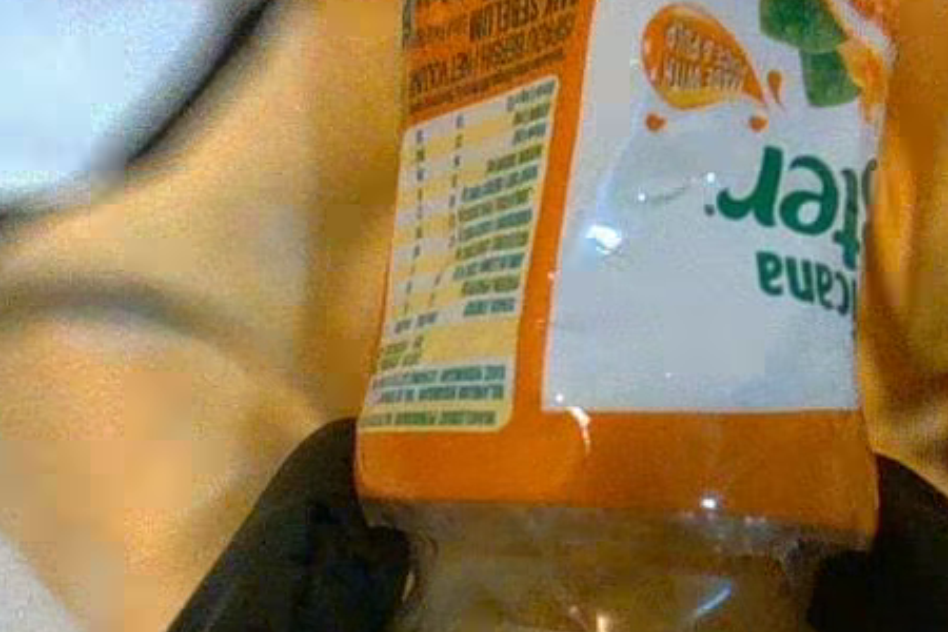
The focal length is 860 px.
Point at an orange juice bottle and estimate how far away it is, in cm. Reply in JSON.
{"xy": [616, 439], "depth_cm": 6.5}
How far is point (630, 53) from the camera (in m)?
0.069
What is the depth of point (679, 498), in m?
0.065
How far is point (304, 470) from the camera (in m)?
0.078
